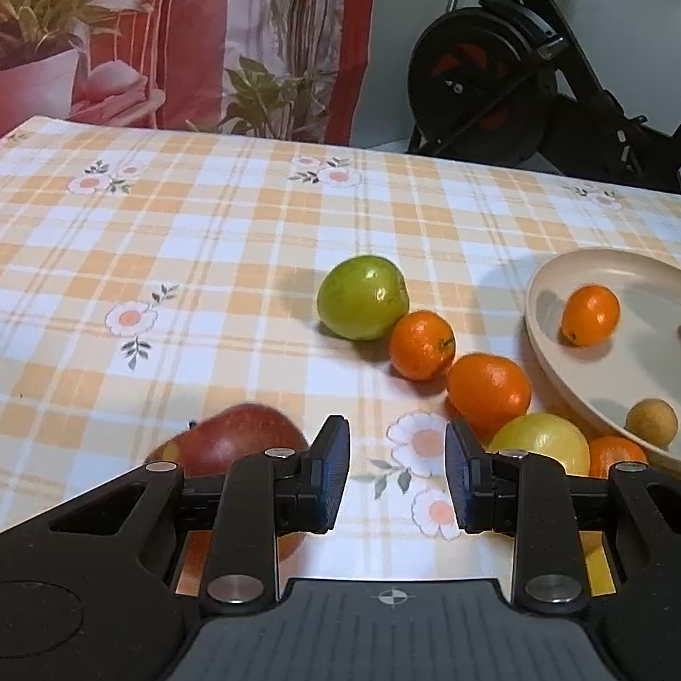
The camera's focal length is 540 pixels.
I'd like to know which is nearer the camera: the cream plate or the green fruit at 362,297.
the green fruit

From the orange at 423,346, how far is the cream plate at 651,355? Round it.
6 inches

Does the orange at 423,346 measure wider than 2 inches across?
no

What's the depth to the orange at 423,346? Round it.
10 inches

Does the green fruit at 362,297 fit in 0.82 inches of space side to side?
no

